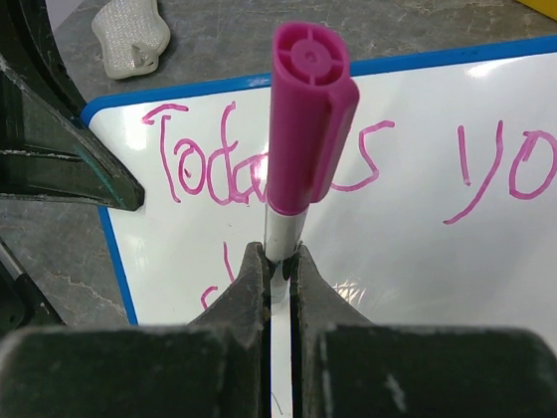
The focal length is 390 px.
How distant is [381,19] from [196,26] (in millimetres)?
216

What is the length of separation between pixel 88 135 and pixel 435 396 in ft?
0.67

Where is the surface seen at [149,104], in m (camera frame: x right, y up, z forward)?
(-0.062, 0.050, 0.188)

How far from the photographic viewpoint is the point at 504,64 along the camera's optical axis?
14.2cm

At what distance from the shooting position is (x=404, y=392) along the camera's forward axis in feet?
0.10

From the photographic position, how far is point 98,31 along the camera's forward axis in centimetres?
48.8

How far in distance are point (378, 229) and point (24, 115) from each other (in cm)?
17.8

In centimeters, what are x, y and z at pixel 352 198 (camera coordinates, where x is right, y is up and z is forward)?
(3.3, 0.5, 17.3)

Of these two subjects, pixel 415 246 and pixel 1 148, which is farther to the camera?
pixel 1 148

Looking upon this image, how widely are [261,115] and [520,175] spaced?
0.362 ft

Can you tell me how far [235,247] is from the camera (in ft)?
0.65

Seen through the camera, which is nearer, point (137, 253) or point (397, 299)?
point (397, 299)

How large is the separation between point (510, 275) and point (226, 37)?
1.245 feet

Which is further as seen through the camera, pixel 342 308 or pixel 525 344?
pixel 342 308

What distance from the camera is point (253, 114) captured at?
0.573 feet

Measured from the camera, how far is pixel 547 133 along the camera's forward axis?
0.14 m

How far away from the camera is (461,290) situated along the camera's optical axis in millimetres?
176

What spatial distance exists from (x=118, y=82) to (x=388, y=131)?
1.305 ft

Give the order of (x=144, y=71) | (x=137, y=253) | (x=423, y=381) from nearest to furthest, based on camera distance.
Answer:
(x=423, y=381) < (x=137, y=253) < (x=144, y=71)

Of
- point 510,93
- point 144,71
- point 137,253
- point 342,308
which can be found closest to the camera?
point 342,308

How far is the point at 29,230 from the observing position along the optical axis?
41.0 centimetres

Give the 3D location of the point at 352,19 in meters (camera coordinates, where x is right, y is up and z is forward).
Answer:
(0.074, 0.188, 0.382)

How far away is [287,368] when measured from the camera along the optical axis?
0.22m
